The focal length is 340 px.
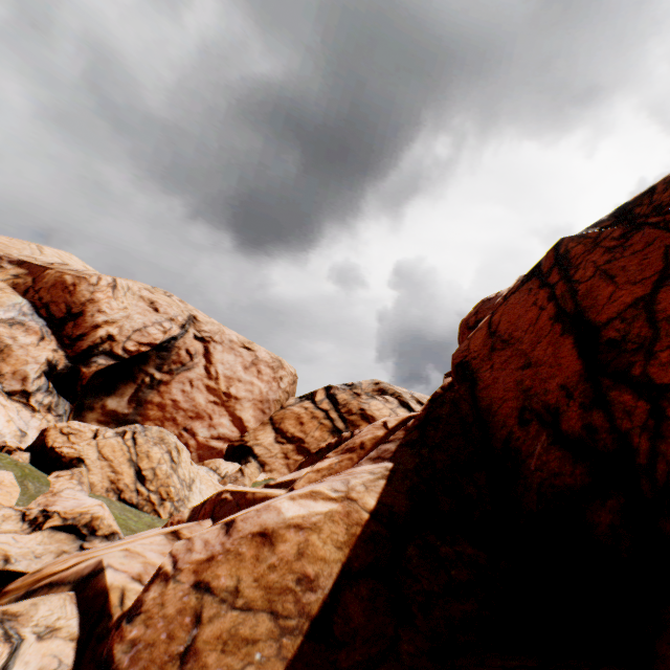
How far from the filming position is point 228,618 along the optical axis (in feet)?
18.6

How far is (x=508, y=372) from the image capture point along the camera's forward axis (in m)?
11.3

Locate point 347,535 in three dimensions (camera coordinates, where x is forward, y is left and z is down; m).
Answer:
(7.26, -0.26, 4.35)

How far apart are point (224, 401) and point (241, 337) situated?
28.4 feet

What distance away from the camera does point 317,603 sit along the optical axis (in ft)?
20.2

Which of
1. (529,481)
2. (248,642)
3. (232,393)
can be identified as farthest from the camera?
(232,393)

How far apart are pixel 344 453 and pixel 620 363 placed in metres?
10.3

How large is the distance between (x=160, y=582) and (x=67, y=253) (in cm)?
4703

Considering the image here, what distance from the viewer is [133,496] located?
1847 centimetres

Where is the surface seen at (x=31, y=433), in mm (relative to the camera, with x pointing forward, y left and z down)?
(22766, 20596, 6723)

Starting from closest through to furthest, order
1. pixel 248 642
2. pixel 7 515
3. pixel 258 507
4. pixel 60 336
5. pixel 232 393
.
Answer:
pixel 248 642 → pixel 258 507 → pixel 7 515 → pixel 60 336 → pixel 232 393

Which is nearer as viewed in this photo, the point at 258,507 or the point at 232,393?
the point at 258,507

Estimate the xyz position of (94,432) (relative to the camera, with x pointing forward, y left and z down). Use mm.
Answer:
(20328, 14579, 5940)

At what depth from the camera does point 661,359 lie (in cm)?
712

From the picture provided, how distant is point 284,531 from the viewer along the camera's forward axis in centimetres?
703

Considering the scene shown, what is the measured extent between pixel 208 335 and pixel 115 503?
22020mm

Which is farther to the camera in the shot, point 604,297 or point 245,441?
point 245,441

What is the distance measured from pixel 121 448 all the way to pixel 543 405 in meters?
21.9

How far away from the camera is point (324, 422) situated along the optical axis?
35750 mm

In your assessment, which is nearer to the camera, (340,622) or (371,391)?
(340,622)

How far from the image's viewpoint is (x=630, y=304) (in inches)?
325

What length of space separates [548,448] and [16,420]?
29981 millimetres

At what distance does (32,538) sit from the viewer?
37.6 ft
